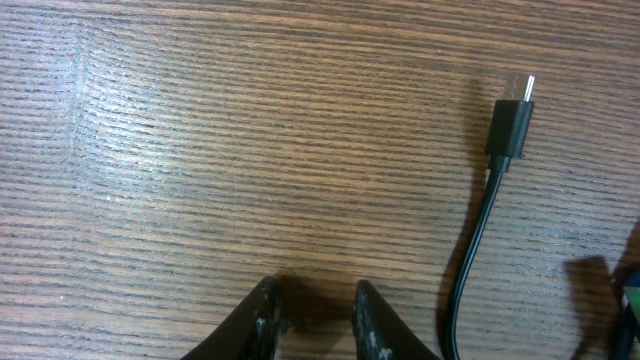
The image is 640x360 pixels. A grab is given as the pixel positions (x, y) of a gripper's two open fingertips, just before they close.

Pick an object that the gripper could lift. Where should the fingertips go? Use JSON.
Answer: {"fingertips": [[450, 140], [543, 151]]}

